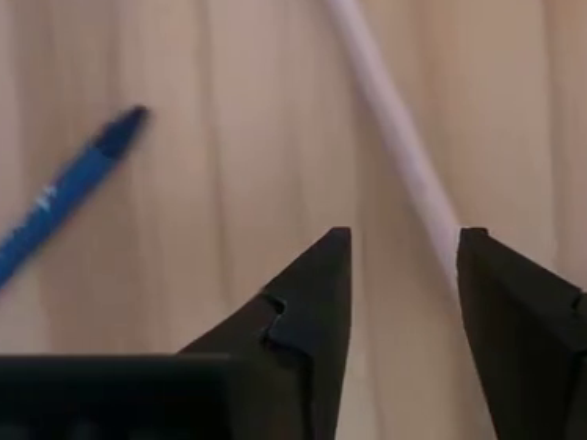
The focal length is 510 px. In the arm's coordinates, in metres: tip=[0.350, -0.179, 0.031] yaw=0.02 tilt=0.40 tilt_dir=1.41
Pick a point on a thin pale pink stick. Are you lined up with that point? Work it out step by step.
Thin pale pink stick: pixel (430, 198)
Where the gripper would land: (390, 231)
Offset right in the image ≈ 0.011 m
Offset up in the image ≈ 0.009 m
Image right, in the arm's axes = (cos(yaw), sin(yaw)) = (cos(0.02), sin(0.02)) = (1.000, 0.020)
Image up, in the arm's axes = (-sin(yaw), cos(yaw)) = (-0.020, 1.000)
Move = offset right × image right + offset up × image up = 0.011 × (1.000, 0.020) + 0.009 × (-0.020, 1.000) = (0.011, 0.009) m
Goal = tip + move = (0.350, -0.179) + (0.011, 0.009) = (0.361, -0.170) m
Length of the move = √(0.011² + 0.009²) = 0.014 m
Lined up (within 0.02 m)? 0.014 < 0.02, so yes
